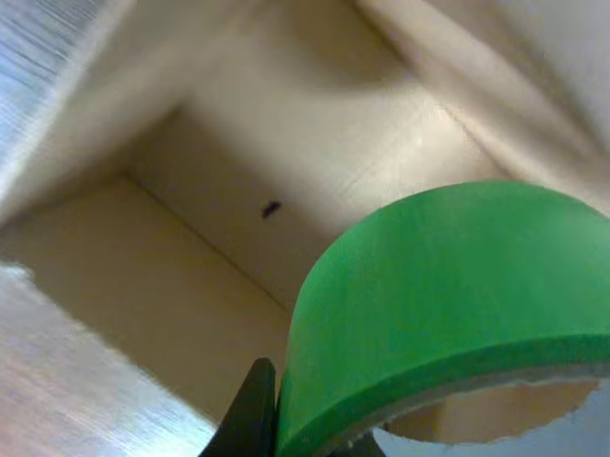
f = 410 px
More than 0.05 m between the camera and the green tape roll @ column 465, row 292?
Yes
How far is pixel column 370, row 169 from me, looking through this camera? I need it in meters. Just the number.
0.204
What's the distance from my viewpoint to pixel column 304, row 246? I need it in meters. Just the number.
0.218
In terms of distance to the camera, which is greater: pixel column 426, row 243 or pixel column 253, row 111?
pixel column 253, row 111
